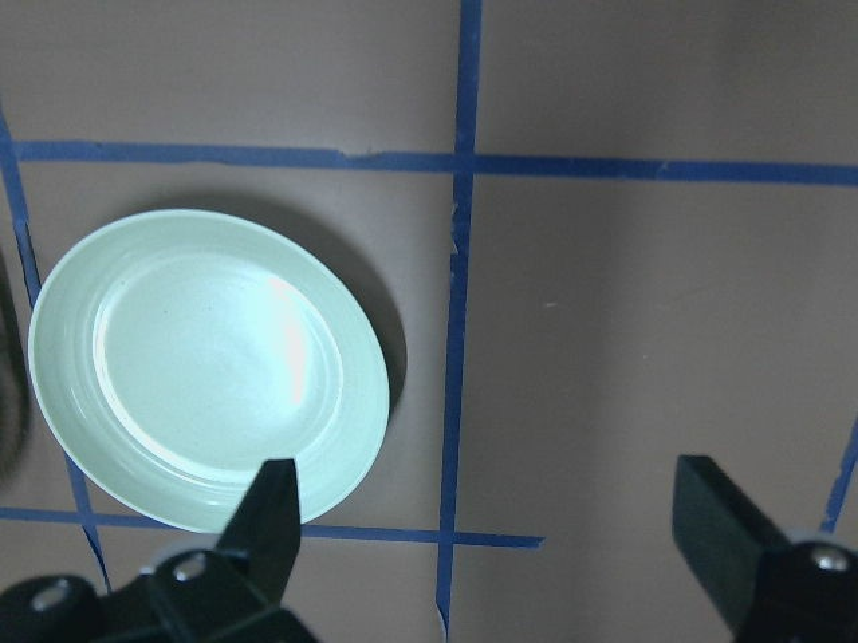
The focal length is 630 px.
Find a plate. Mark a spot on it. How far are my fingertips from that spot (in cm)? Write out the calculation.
Where the fingertips would meet: at (484, 471), depth ≈ 15.9 cm
Plate: at (201, 351), depth ≈ 35.4 cm
Forward = object depth - fingertip depth = 35.4 - 15.9 = 19.5 cm
Right of the fingertips ≈ -14.6 cm
Down from the fingertips ≈ -2.1 cm
Distance = √(forward² + right² + down²) = √(19.5² + (-14.6)² + (-2.1)²) = 24.5 cm
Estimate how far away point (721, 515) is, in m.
0.119
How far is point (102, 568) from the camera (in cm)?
42.6
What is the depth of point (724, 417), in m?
0.363
